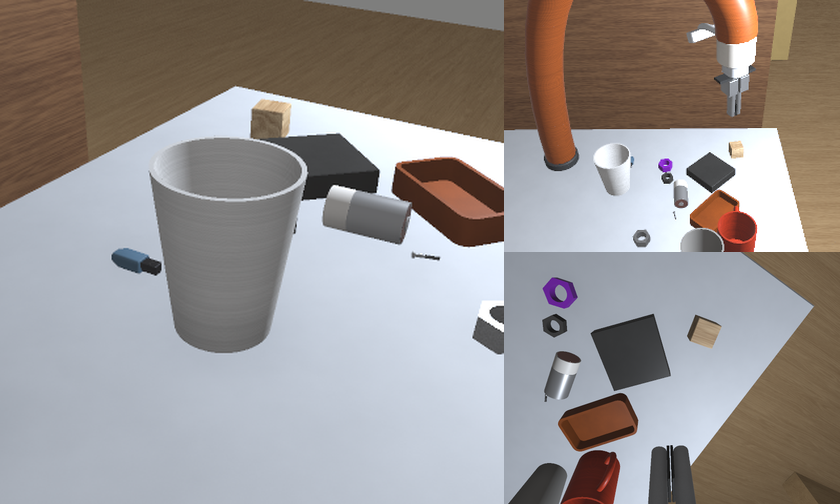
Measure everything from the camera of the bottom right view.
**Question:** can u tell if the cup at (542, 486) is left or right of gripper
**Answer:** Left

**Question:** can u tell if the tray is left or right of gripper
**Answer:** Left

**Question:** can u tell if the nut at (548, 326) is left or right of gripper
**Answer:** Left

